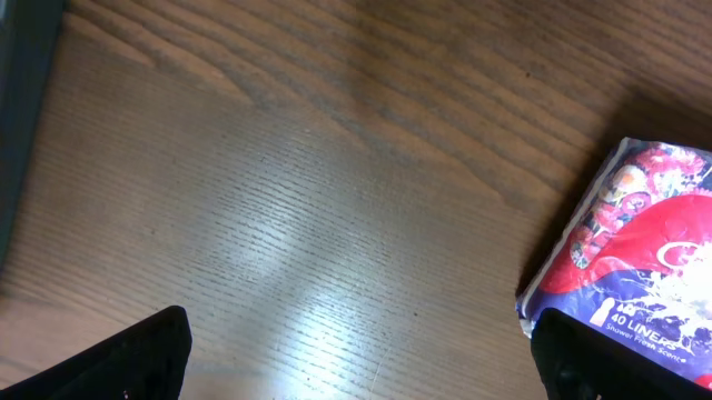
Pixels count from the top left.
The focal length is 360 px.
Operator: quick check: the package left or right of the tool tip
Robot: Right.
